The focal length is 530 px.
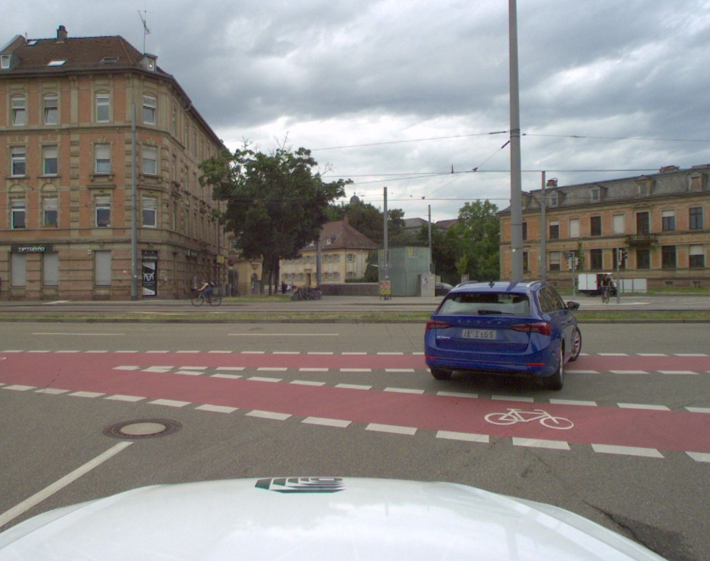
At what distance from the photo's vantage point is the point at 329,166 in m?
39.0

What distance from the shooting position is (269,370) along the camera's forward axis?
8704 millimetres

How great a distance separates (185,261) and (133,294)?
8.17m

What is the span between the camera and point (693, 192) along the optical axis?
64.5 meters

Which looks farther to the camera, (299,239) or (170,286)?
(299,239)

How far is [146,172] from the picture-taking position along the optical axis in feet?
117

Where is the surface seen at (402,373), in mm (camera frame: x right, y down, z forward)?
(662, 1433, 8539)

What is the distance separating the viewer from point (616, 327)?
15.5 m

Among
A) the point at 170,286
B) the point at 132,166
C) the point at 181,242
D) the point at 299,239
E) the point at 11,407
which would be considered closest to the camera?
the point at 11,407

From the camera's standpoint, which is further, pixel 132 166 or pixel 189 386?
pixel 132 166

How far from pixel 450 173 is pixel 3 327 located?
677 inches

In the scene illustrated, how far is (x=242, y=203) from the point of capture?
36481 mm

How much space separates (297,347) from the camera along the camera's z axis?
11.5 m

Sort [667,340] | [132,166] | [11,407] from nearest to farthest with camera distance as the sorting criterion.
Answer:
[11,407] → [667,340] → [132,166]

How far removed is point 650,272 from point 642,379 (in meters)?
66.7

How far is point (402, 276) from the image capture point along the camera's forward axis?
44.9 metres

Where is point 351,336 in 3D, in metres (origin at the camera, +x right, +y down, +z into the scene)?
(-0.18, 1.37, 13.51)

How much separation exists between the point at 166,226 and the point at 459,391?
3260 cm

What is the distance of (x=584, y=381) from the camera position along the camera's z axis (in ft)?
26.4

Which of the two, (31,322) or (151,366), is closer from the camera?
(151,366)

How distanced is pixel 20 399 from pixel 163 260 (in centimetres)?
3061

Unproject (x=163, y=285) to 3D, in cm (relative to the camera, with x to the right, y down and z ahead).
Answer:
(-1345, 36, 3568)

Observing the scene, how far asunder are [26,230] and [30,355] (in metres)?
28.5
